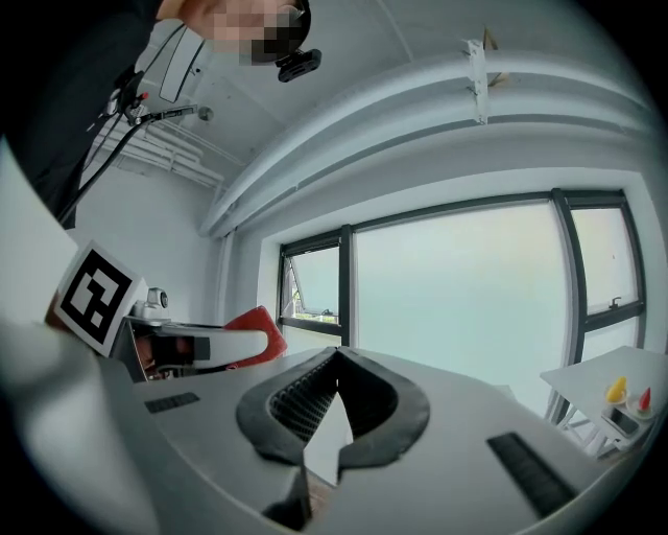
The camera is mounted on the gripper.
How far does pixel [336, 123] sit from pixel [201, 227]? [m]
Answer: Looks like 2.085 meters.
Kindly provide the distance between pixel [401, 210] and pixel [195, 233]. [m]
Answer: About 2.574 meters, straight-line.
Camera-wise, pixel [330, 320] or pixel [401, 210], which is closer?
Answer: Pixel [401, 210] is closer.
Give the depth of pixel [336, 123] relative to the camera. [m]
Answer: The depth is 0.701 meters.
